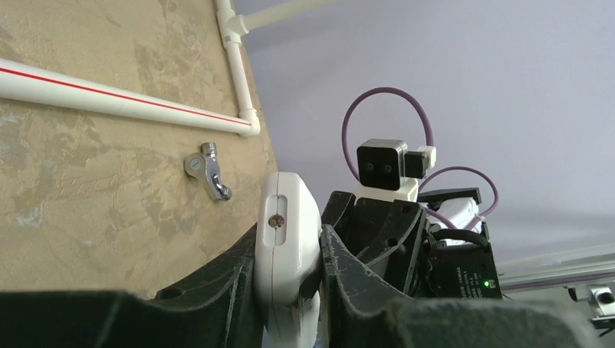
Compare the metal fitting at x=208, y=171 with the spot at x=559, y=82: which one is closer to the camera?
Looks like the metal fitting at x=208, y=171.
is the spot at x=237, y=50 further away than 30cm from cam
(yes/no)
yes
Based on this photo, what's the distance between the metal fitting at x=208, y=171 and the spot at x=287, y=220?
Estimated: 32.4cm.
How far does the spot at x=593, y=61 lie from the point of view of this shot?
Depth: 65.3cm.
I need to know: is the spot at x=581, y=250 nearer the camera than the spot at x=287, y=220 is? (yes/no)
no
